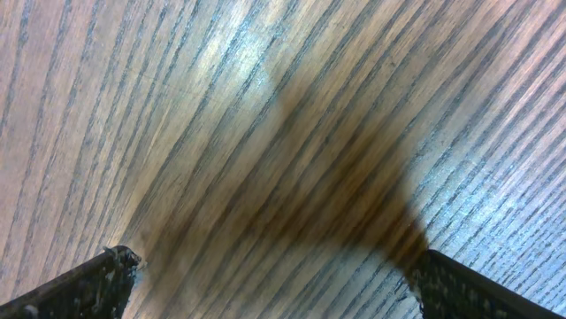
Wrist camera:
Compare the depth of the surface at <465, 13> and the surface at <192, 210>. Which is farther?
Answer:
The surface at <192, 210>
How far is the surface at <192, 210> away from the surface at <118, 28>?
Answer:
0.063 meters
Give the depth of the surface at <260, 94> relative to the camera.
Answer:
0.089 meters
